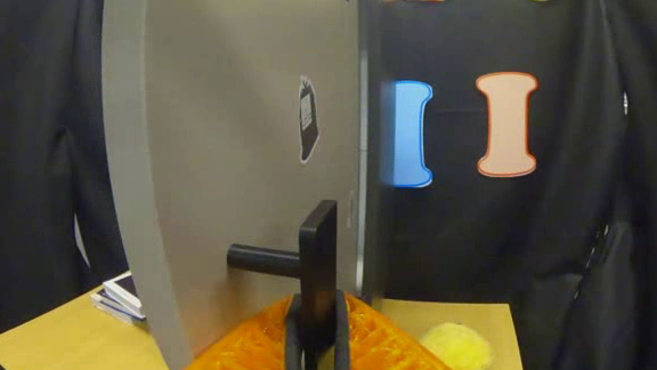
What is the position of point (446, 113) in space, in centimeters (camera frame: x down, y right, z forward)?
(-19.4, 29.3, 85.2)

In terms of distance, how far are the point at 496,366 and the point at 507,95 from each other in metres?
0.72

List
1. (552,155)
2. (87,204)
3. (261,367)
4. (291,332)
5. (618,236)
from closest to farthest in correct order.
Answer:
(261,367) → (291,332) → (618,236) → (552,155) → (87,204)

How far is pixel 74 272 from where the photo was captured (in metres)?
1.07

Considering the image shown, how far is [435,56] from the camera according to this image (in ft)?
2.67

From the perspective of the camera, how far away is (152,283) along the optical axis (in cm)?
10.2

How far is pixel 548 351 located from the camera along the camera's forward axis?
0.83 m

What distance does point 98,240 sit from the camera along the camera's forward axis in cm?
112.9

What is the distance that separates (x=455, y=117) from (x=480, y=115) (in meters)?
0.07

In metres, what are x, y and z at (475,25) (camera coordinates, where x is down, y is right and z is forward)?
(-0.440, 0.372, 0.780)

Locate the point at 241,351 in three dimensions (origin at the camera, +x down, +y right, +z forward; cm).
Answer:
(6.0, -2.7, 10.2)

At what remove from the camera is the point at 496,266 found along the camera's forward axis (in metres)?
0.95

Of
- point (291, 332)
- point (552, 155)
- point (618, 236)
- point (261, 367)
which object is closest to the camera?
point (261, 367)

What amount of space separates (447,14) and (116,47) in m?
0.89

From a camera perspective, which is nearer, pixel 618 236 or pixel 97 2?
pixel 618 236

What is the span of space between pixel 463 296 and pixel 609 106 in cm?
71.5

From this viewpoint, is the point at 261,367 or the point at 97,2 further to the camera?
the point at 97,2

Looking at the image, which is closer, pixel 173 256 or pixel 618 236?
pixel 173 256

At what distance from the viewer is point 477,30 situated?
0.78 m

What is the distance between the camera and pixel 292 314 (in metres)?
0.13

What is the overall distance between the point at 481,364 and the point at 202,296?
0.65 meters

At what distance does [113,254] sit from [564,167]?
146.3cm

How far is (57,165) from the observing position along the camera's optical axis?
0.99 m
